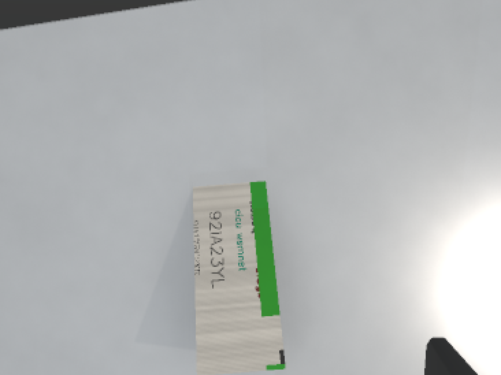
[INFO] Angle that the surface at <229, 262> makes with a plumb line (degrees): 62
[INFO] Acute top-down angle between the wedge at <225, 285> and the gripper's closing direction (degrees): 86
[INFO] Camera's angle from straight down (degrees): 4
